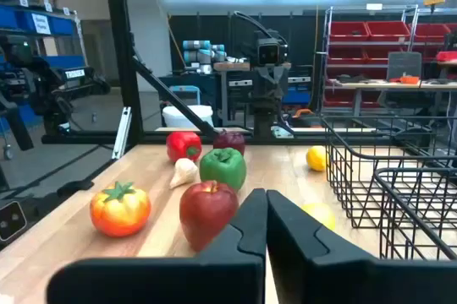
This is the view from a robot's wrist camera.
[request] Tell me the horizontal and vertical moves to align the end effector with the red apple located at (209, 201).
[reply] 4.9 cm to the left, 11.0 cm down
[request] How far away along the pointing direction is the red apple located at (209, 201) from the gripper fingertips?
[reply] 18.7 cm
